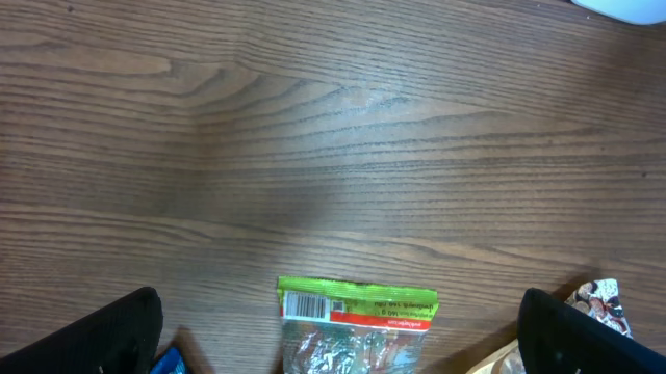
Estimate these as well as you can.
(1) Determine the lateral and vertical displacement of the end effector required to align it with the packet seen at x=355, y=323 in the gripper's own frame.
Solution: 1.8 centimeters right; 14.8 centimeters down
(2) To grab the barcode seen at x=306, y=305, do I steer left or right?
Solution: left
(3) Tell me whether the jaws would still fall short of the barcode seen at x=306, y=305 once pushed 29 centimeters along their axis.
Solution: no
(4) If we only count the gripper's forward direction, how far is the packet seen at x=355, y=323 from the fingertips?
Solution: roughly 12.7 centimeters
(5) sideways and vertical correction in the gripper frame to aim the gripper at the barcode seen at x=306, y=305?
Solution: 2.2 centimeters left; 13.5 centimeters down
